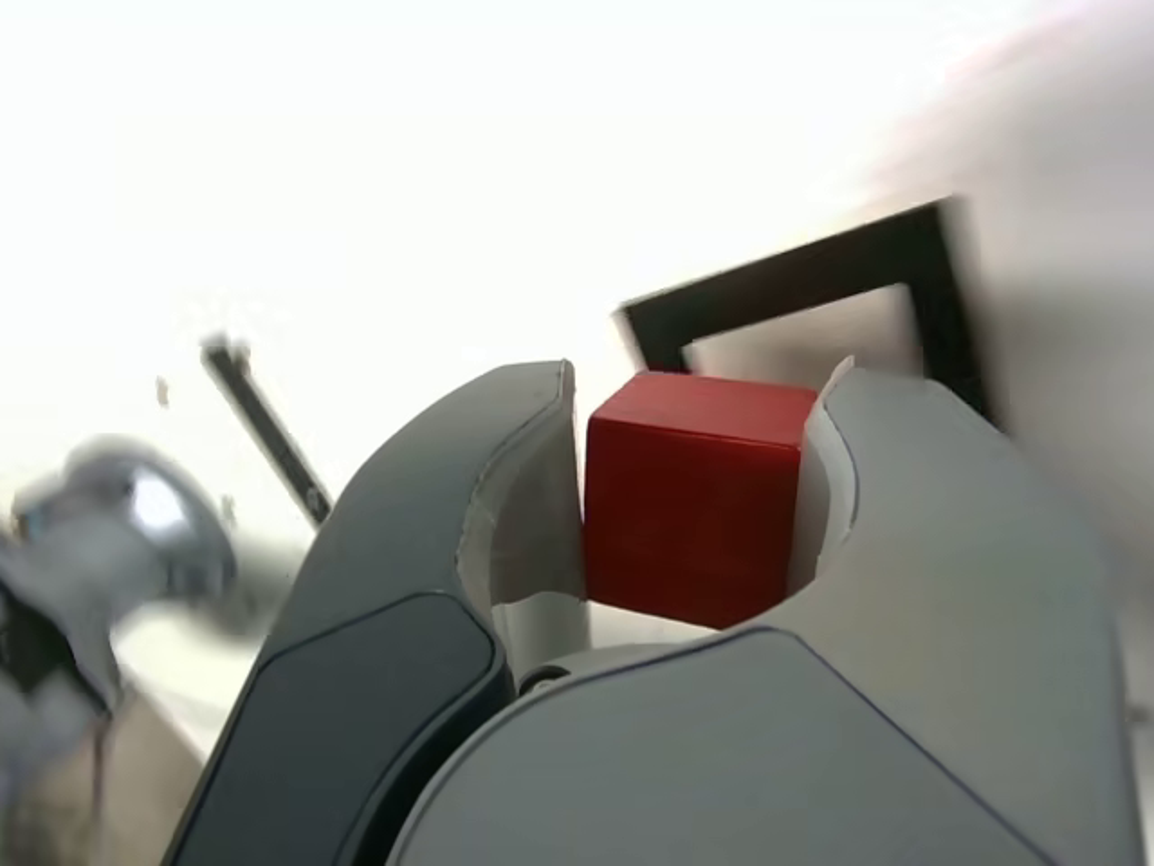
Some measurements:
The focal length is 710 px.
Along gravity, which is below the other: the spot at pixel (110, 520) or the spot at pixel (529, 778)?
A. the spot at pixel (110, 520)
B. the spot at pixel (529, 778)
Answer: A.
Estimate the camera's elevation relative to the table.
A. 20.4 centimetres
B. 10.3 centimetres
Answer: A.
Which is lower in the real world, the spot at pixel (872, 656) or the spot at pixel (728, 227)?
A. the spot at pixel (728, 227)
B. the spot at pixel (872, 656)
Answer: A.
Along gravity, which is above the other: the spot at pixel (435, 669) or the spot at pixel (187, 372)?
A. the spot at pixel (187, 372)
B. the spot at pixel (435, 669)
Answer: B.
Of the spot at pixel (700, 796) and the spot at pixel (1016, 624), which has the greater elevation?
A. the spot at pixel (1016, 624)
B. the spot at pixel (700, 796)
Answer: B.
